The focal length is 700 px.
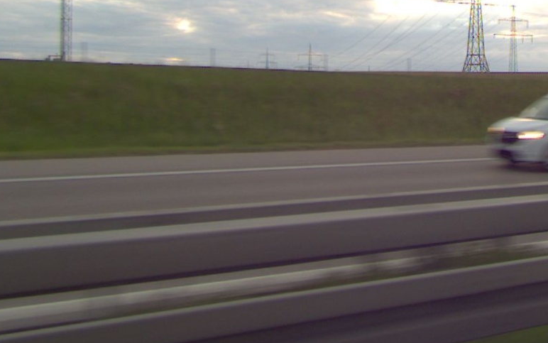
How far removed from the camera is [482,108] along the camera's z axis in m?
27.5

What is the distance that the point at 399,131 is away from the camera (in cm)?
2292

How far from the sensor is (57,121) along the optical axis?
21.6m

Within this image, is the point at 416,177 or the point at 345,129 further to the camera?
the point at 345,129

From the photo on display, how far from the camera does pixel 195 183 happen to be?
1279 cm

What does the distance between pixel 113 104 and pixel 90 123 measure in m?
1.83

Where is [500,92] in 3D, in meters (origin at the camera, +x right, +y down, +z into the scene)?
(10.09, -3.30, 30.07)

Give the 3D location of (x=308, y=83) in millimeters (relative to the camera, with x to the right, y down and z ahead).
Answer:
(1409, -3374, 28143)

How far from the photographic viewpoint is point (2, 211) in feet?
34.4

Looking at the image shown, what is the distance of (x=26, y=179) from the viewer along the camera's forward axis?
44.5ft

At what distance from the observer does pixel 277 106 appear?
24.7 meters

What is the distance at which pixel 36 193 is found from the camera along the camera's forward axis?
1186cm

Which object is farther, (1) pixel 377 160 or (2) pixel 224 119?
(2) pixel 224 119

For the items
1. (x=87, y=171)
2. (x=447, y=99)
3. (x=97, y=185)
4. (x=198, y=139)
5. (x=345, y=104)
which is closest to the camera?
(x=97, y=185)

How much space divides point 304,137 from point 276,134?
33.3 inches

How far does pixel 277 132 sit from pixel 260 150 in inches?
120

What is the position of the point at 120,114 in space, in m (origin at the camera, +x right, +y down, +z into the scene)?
(-4.41, -1.69, 22.27)

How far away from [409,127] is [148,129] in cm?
833

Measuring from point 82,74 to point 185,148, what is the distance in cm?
1042

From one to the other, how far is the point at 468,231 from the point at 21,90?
22.4 metres

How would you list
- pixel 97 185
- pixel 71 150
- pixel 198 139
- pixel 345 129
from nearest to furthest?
pixel 97 185
pixel 71 150
pixel 198 139
pixel 345 129

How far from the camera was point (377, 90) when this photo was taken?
1104 inches

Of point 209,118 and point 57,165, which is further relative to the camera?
point 209,118
